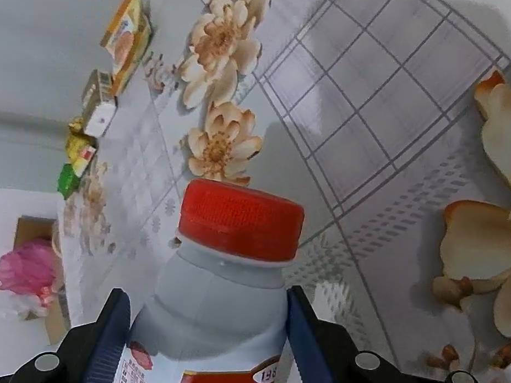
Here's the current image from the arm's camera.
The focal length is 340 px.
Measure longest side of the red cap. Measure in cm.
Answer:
3.9 centimeters
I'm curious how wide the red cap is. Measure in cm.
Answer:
2.0 centimeters
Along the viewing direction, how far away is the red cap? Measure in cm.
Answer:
9.9 centimeters
